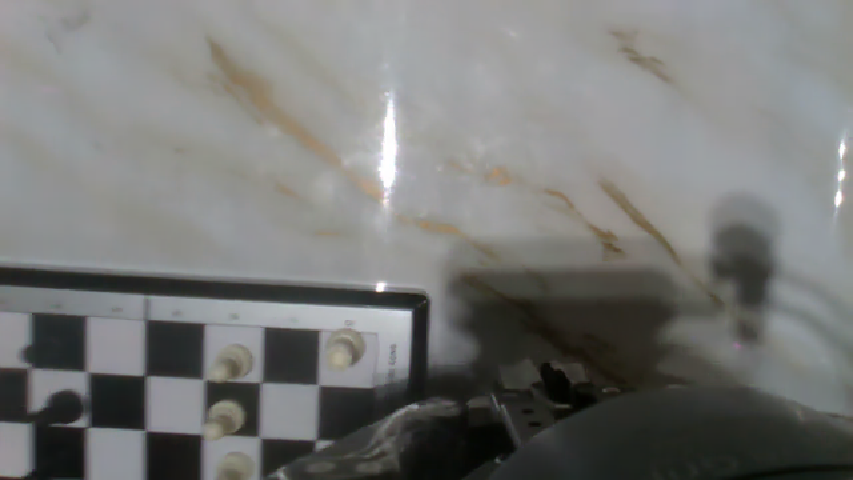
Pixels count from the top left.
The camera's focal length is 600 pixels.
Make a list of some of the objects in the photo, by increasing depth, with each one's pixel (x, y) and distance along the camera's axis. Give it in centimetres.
1. white chess piece: [344, 348], 23.8 cm
2. black chess piece: [49, 350], 23.9 cm
3. white chess piece: [235, 362], 23.9 cm
4. white chess piece: [225, 418], 24.0 cm
5. black chess piece: [64, 407], 24.0 cm
6. black and white chessboard: [176, 378], 24.0 cm

